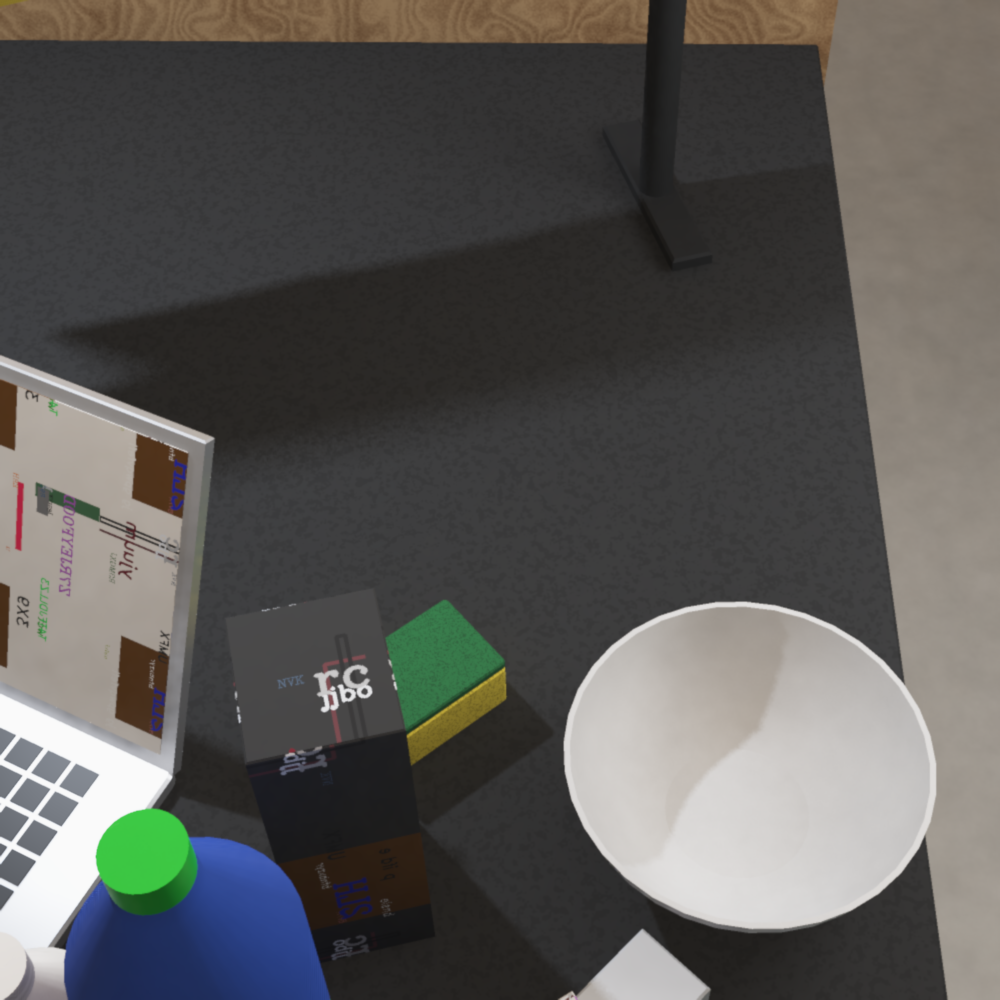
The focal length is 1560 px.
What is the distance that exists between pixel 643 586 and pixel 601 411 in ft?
0.47

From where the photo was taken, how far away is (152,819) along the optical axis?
1.672ft

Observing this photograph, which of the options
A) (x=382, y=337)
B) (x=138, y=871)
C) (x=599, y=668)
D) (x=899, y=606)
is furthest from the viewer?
(x=899, y=606)

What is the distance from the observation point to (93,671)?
2.802 feet

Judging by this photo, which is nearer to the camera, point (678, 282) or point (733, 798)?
point (733, 798)

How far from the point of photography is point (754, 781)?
2.805 feet

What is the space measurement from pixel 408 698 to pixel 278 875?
281mm

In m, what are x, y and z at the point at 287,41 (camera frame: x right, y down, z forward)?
(-0.177, -0.381, 1.299)

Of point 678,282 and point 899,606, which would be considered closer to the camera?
point 678,282

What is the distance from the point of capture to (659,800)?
0.85 metres

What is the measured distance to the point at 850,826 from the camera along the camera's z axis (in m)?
0.83

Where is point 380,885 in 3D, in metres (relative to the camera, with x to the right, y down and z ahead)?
(-0.057, 0.185, 0.748)

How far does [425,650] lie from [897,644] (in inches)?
10.91

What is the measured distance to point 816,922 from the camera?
73.8cm

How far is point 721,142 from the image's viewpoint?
1.20 m

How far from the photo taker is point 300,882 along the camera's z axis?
2.385ft

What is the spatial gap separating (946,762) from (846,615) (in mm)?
981
